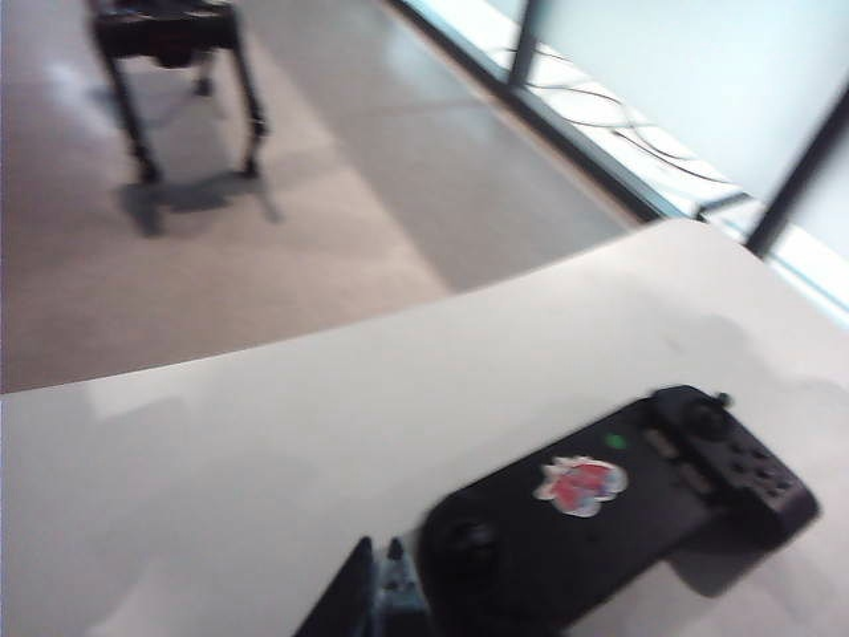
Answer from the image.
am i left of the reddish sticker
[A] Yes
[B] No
A
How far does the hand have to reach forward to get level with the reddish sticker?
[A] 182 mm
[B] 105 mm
A
